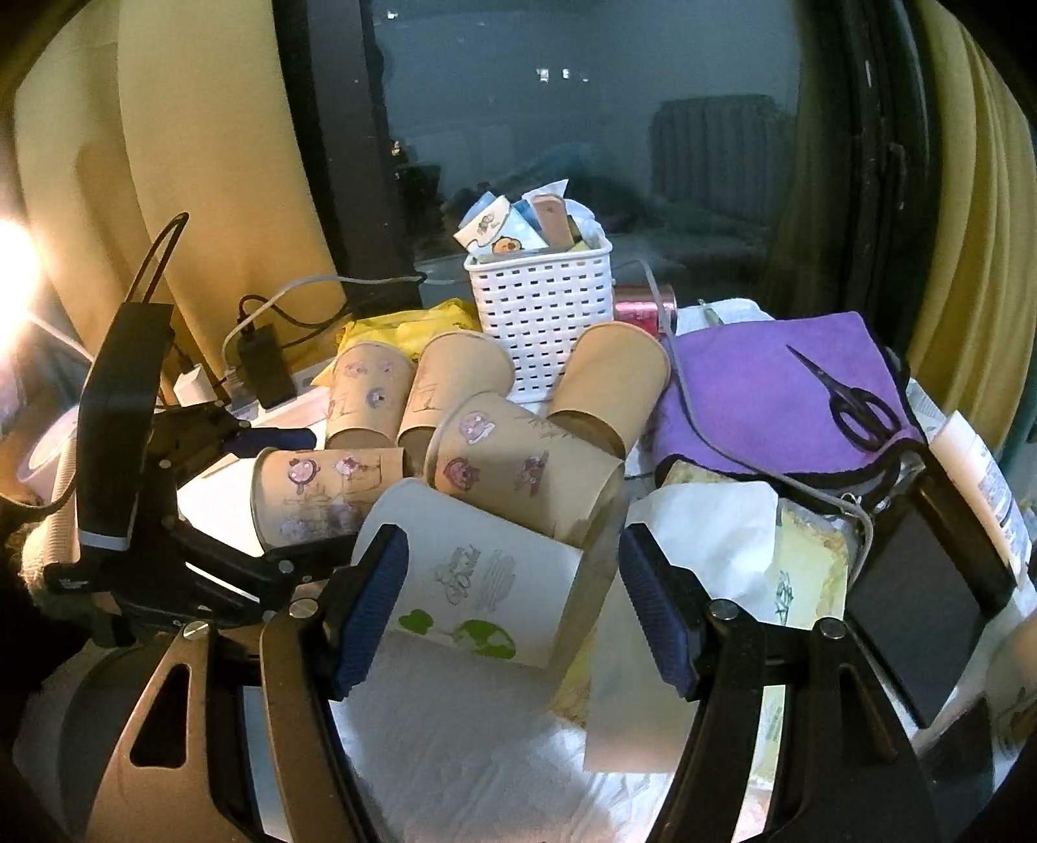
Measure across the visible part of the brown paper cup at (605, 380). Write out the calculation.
Real size ≈ 6.0 cm
Endpoints: (567, 362), (654, 405)
Size in the image = √((654 − 567)² + (405 − 362)²) = 97 px
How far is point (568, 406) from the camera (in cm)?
21.0
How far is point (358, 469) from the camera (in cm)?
19.0
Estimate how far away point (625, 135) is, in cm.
38.6
